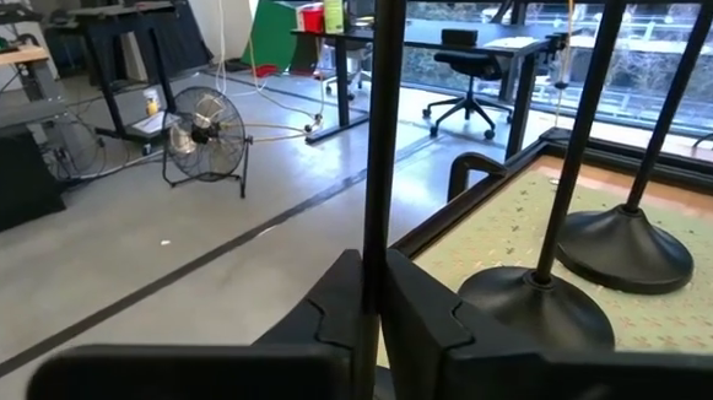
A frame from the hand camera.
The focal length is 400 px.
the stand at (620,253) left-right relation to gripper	Right
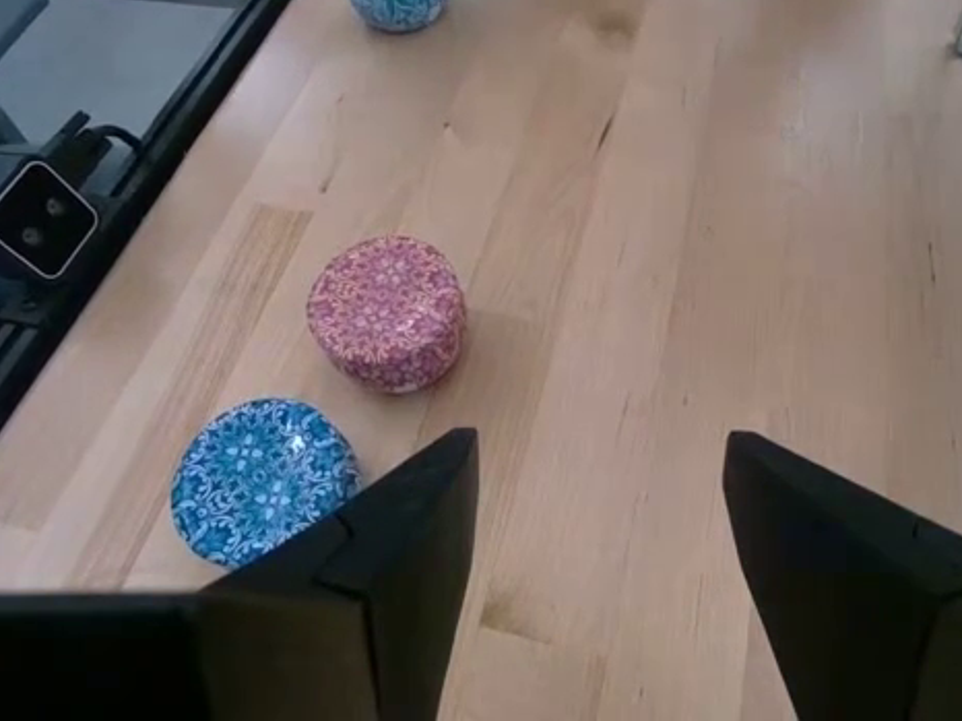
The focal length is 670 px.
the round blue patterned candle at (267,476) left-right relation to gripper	Left
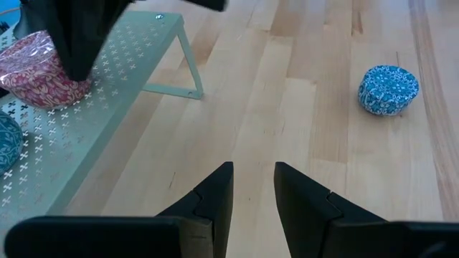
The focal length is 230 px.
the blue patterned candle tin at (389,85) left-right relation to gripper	Right
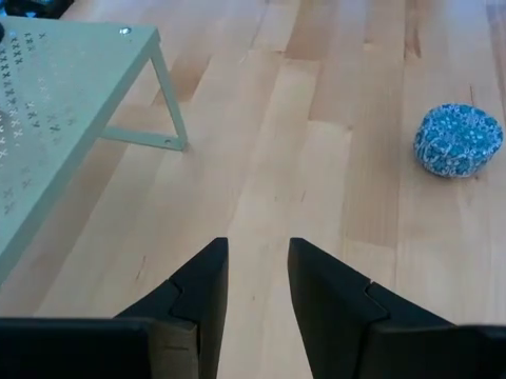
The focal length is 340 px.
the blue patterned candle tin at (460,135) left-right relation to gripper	Right
